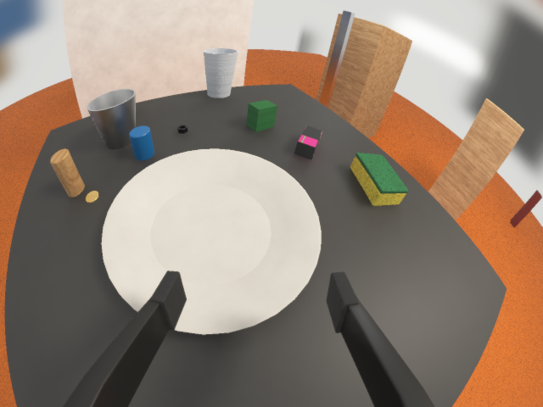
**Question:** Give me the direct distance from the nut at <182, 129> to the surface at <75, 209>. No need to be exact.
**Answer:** 212 millimeters

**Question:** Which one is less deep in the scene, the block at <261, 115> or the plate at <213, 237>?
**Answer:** The plate

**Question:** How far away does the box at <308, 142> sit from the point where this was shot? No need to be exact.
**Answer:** 337 millimeters

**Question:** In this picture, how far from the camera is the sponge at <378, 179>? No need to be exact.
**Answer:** 293 millimeters

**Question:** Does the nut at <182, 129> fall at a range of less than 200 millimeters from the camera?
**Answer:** No

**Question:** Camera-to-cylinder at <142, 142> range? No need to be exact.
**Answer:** 273 millimeters

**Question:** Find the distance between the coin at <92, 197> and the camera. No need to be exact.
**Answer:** 233 millimeters

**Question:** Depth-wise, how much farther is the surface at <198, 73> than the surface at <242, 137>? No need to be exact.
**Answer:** 387 millimeters

